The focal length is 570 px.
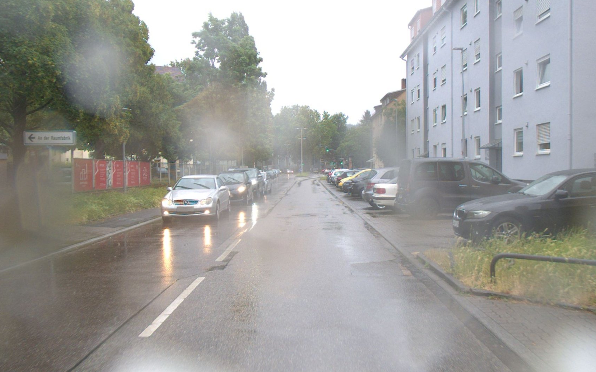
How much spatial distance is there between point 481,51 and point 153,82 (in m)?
20.3

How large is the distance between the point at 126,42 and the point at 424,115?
30309 mm

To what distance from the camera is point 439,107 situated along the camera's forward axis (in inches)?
1705

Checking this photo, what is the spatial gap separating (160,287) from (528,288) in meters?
4.49

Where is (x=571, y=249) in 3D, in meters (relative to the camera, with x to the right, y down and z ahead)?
(3.44, 0.76, 7.14)

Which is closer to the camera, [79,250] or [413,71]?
[79,250]

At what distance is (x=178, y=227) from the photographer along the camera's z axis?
1698cm

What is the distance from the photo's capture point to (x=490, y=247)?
8131mm

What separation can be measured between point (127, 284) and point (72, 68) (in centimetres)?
1468

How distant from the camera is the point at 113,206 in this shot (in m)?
19.4

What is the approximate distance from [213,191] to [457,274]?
11076mm

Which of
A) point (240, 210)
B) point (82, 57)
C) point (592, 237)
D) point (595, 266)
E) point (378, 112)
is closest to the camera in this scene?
point (595, 266)

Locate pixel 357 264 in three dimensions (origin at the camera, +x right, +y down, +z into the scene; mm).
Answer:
(921, 1177, 8860)

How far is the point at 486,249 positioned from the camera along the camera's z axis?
8.10 meters

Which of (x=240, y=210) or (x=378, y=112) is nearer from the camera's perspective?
(x=240, y=210)

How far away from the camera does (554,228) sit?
8857 millimetres

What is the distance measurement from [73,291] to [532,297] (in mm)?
14046

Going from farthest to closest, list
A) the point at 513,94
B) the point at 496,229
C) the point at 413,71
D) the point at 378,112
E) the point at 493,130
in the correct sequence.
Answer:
1. the point at 378,112
2. the point at 413,71
3. the point at 493,130
4. the point at 513,94
5. the point at 496,229

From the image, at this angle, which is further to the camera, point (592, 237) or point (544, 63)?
point (544, 63)

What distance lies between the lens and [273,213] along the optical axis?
18759 mm

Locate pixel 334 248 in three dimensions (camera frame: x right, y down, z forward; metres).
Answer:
(0.70, 1.13, 10.76)

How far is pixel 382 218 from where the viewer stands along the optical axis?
1616 cm

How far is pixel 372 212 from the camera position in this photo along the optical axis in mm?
18191
